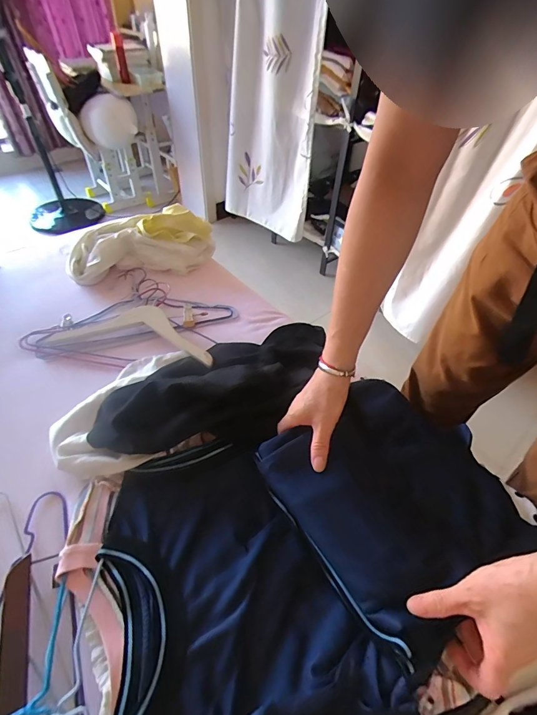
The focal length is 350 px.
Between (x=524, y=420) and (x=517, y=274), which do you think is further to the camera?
(x=524, y=420)

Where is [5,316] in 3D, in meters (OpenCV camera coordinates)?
(-0.504, -0.078, 0.672)

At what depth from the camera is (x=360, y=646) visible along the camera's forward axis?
352 millimetres

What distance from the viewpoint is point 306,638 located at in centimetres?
36.3

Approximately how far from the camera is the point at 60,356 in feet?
2.077

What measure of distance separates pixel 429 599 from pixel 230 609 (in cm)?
20.4

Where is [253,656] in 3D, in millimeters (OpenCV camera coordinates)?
(-15, 300, 351)

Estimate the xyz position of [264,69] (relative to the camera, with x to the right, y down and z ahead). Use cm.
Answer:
(-1.5, -108.9, 132.3)

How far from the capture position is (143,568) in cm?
39.4

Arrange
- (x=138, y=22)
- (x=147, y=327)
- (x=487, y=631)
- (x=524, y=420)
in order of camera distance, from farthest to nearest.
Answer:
1. (x=138, y=22)
2. (x=524, y=420)
3. (x=147, y=327)
4. (x=487, y=631)

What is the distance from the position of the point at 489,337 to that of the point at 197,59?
1688 millimetres

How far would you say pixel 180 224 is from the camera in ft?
2.680

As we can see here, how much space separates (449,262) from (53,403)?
106.1 centimetres

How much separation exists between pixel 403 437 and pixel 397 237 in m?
0.293

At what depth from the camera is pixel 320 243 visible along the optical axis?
160.8 cm

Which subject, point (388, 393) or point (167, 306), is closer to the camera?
point (388, 393)

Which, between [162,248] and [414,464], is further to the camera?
[162,248]

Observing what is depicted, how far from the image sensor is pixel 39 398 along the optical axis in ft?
2.141

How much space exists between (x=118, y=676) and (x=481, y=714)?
34.9 centimetres

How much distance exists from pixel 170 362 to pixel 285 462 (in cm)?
29.7

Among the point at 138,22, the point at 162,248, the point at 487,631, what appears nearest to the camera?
the point at 487,631

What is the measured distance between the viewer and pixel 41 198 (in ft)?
7.312

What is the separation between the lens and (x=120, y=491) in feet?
1.461
